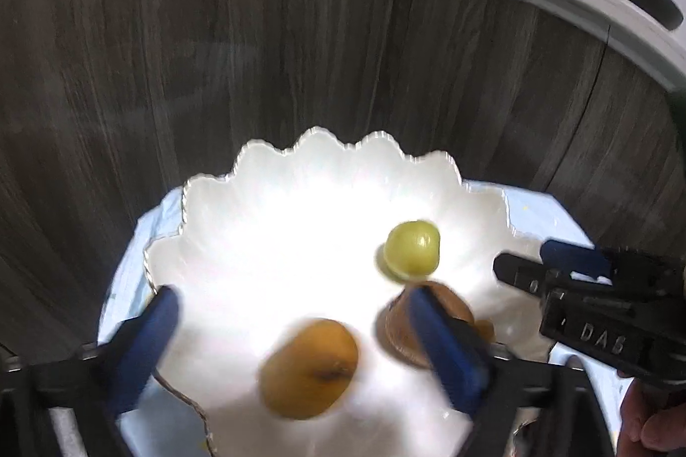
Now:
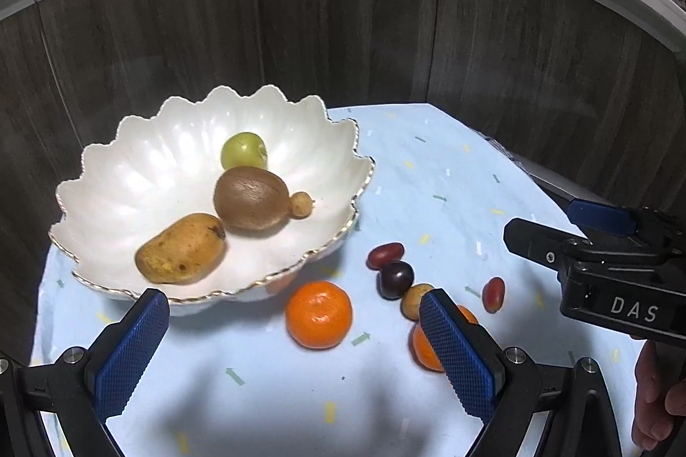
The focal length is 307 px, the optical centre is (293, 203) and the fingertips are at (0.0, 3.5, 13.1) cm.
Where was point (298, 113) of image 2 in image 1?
[472, 202]
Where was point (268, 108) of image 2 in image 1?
[436, 181]
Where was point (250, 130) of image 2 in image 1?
[420, 211]
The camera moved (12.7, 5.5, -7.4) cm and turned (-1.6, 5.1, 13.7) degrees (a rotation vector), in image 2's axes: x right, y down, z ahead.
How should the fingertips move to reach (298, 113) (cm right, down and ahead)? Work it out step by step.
Same point in image 1: (472, 202)
Lens distortion: too large to triangulate
Estimated depth ≈ 32.5 cm
Right of the camera ≈ 0.5 cm
Down from the camera ≈ -9.9 cm
Offset = (right, down, depth) − fingertips = (0.5, -9.9, 32.5) − (0.0, 3.5, 13.1) = (0.5, -13.4, 19.4) cm
Between the fingers? no
